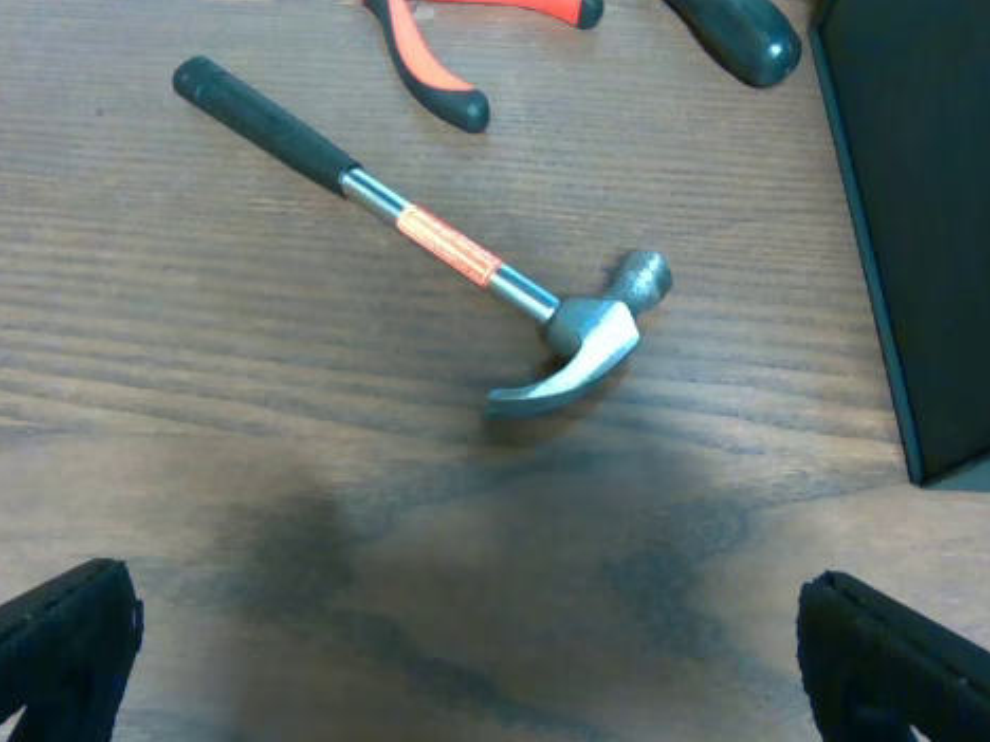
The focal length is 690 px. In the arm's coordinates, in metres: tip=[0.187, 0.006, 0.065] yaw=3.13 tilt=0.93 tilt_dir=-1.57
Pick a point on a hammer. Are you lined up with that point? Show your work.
Hammer: at (591, 332)
Going straight down, the gripper lands at: (471, 651)
Gap right in the image ≈ 0.031 m
Gap up in the image ≈ 0.076 m
Image right, in the arm's axes = (cos(yaw), sin(yaw)) = (cos(3.13), sin(3.13)) = (-1.000, 0.012)
Image up, in the arm's axes = (-sin(yaw), cos(yaw)) = (-0.012, -1.000)
Move = gap right × image right + gap up × image up = 0.031 × (-1.000, 0.012) + 0.076 × (-0.012, -1.000) = (-0.032, -0.076) m
Goal = tip + move = (0.187, 0.006) + (-0.032, -0.076) = (0.155, -0.070) m
Length of the move = √((-0.032)² + (-0.076)²) = 0.082 m
Lined up (within 0.02 m)? 0.082 ≥ 0.02, so no
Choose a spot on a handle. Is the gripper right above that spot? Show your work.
Handle: at (210, 87)
Going straight down, the gripper lands at: (471, 651)
Gap right in the image ≈ -0.091 m
Gap up in the image ≈ 0.176 m
Image right, in the arm's axes = (cos(yaw), sin(yaw)) = (cos(3.13), sin(3.13)) = (-1.000, 0.012)
Image up, in the arm's axes = (-sin(yaw), cos(yaw)) = (-0.012, -1.000)
Move = gap right × image right + gap up × image up = -0.091 × (-1.000, 0.012) + 0.176 × (-0.012, -1.000) = (0.089, -0.177) m
Goal = tip + move = (0.187, 0.006) + (0.089, -0.177) = (0.276, -0.171) m
Length of the move = √(0.089² + (-0.177)²) = 0.198 m
Lined up (within 0.02 m)? 0.198 ≥ 0.02, so no
